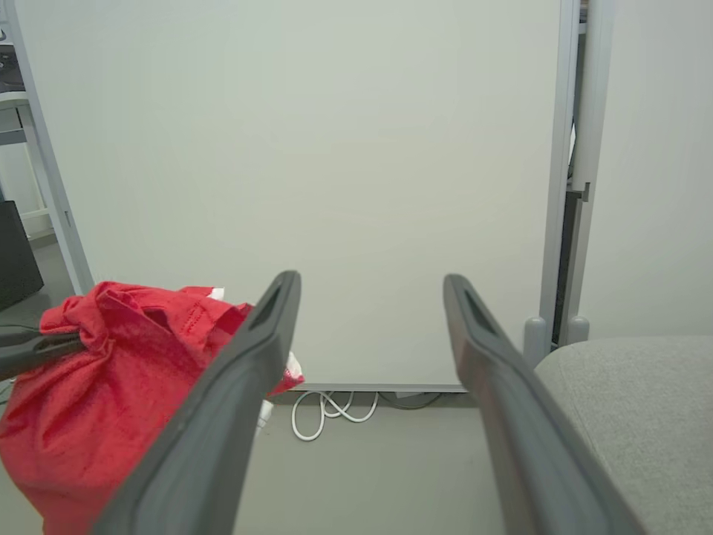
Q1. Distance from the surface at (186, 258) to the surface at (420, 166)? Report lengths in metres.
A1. about 0.519 metres

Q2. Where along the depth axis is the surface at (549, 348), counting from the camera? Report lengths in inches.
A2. about 28.9 inches

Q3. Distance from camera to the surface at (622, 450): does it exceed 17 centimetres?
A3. yes

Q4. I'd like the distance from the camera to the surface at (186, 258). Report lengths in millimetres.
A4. about 784 millimetres

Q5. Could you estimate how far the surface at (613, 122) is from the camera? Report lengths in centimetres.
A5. about 56.6 centimetres

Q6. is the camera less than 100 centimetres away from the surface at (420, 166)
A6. yes

